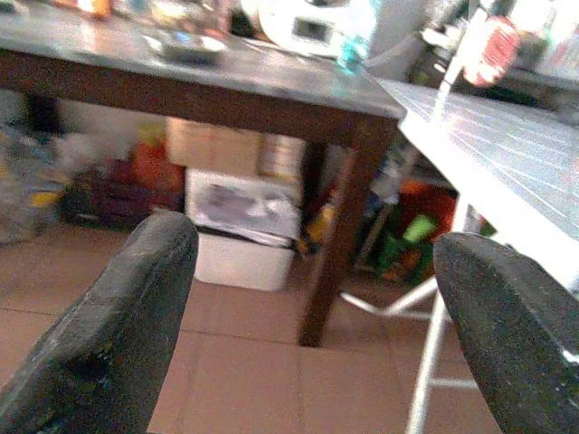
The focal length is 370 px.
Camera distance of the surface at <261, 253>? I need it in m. Roughly 1.067 metres
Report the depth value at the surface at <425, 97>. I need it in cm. Roughly 80.7 centimetres
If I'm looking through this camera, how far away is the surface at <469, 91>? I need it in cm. Roughly 94.9 centimetres
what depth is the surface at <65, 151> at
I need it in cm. Roughly 118.1 centimetres
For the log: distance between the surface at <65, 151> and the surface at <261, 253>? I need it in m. Roughly 0.732 metres
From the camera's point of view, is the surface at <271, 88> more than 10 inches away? Yes
